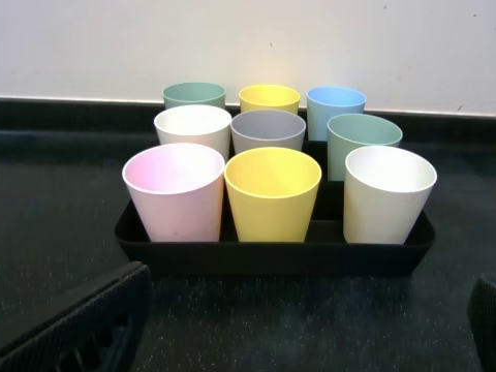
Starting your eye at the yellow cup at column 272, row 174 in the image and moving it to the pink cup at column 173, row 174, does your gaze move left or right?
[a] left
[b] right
[a] left
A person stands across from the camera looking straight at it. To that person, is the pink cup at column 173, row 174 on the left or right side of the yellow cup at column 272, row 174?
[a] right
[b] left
[a] right
